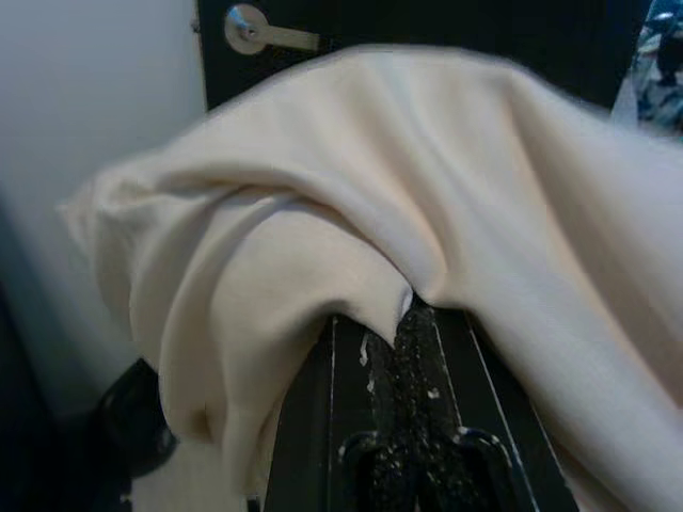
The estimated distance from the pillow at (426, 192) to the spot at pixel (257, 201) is 4 cm.
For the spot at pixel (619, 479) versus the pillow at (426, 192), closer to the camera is the spot at pixel (619, 479).
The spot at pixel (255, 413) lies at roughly 10 cm from the camera.
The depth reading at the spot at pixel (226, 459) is 11 cm.
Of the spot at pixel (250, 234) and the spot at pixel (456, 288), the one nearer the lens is the spot at pixel (456, 288).
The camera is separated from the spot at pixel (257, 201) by 11 cm.
